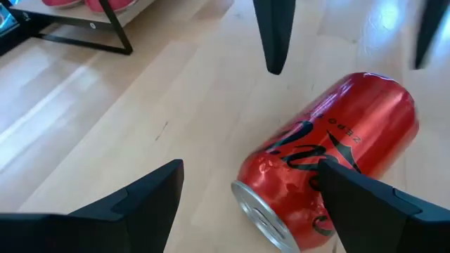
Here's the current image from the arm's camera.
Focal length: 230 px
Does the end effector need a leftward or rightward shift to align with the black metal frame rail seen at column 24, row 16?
left
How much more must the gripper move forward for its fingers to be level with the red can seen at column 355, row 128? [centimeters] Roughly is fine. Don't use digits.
two centimetres
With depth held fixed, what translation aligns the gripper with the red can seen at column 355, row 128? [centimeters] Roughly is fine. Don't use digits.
right by six centimetres; up by one centimetre
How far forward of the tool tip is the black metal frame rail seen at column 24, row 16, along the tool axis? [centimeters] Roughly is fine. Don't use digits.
twenty-eight centimetres
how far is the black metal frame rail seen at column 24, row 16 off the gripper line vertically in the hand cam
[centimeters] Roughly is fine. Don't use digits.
up by ten centimetres
